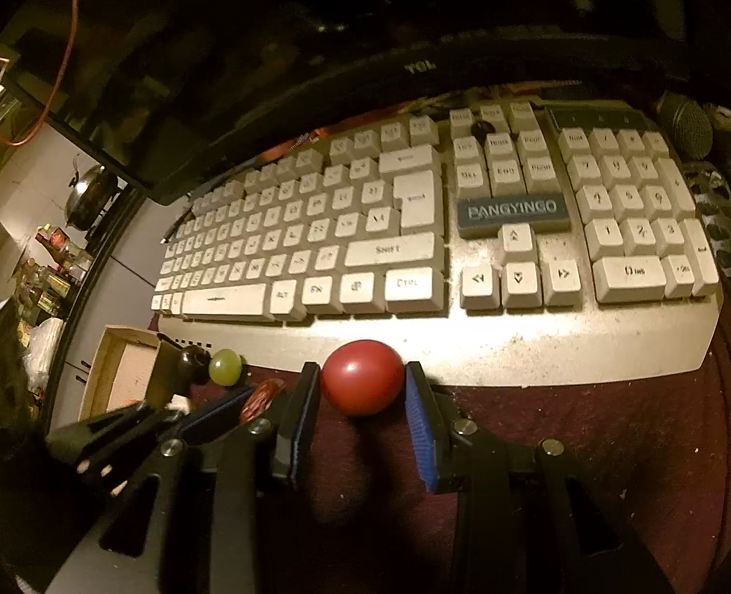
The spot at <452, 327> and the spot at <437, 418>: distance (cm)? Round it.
6 cm.
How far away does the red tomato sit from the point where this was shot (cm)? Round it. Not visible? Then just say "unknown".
11 cm.
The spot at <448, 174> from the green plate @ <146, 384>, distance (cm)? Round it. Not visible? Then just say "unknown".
unknown
